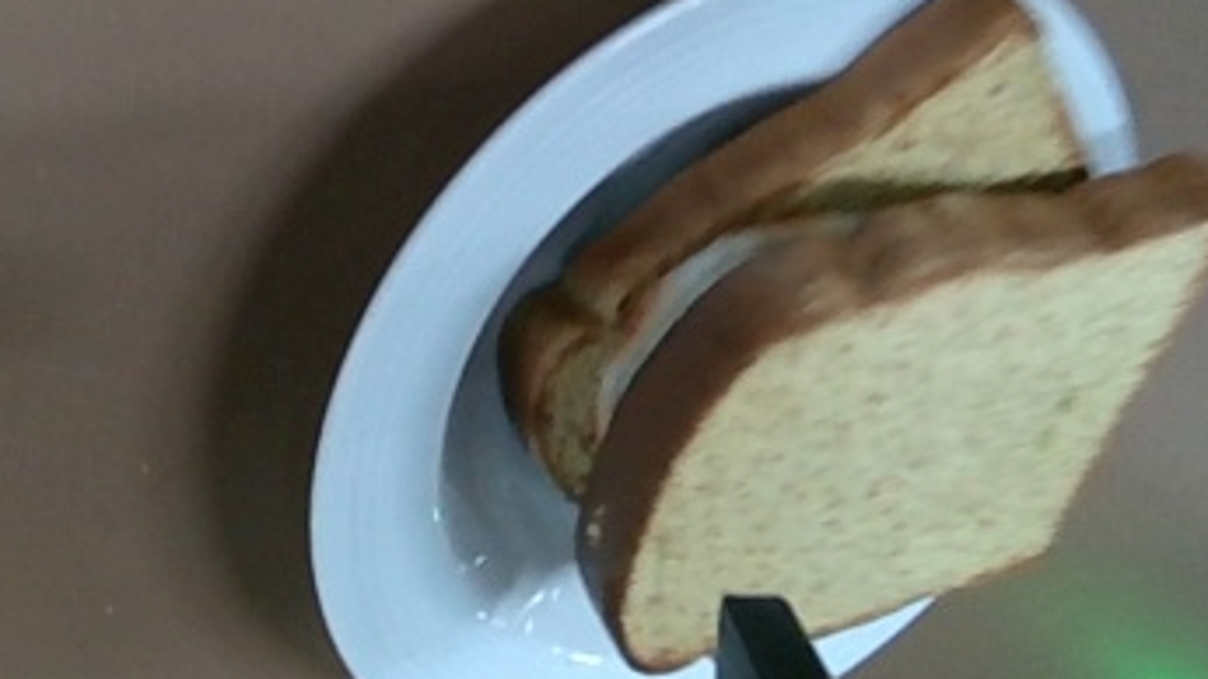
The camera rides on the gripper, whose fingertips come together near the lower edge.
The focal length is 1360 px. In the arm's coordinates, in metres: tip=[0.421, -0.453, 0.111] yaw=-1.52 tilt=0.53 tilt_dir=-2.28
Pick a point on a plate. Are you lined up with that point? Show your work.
Plate: pixel (456, 610)
Going straight down, the gripper lands at: (105, 236)
Offset right in the picture ~ 0.061 m
Offset up in the picture ~ -0.096 m
Picture right, in the arm's axes = (cos(yaw), sin(yaw)) = (cos(-1.52), sin(-1.52)) = (0.051, -0.999)
Picture up, in the arm's axes = (-sin(yaw), cos(yaw)) = (0.999, 0.051)
Move = offset right * picture right + offset up * picture up = 0.061 * (0.051, -0.999) + (-0.096) * (0.999, 0.051) = (-0.093, -0.066) m
Goal = tip + move = (0.421, -0.453) + (-0.093, -0.066) = (0.328, -0.519) m
Length of the move = sqrt((-0.093)**2 + (-0.066)**2) = 0.114 m
Lined up (within 0.02 m)? 0.114 >= 0.02, so no
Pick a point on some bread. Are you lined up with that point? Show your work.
Bread: pixel (877, 411)
Going straight down, the gripper lands at: (105, 236)
Offset right in the picture ~ 0.131 m
Offset up in the picture ~ -0.034 m
Picture right, in the arm's axes = (cos(yaw), sin(yaw)) = (cos(-1.52), sin(-1.52)) = (0.051, -0.999)
Picture up, in the arm's axes = (-sin(yaw), cos(yaw)) = (0.999, 0.051)
Move = offset right * picture right + offset up * picture up = 0.131 * (0.051, -0.999) + (-0.034) * (0.999, 0.051) = (-0.027, -0.133) m
Goal = tip + move = (0.421, -0.453) + (-0.027, -0.133) = (0.394, -0.586) m
Length of the move = sqrt((-0.027)**2 + (-0.133)**2) = 0.136 m
Lined up (within 0.02 m)? 0.136 >= 0.02, so no
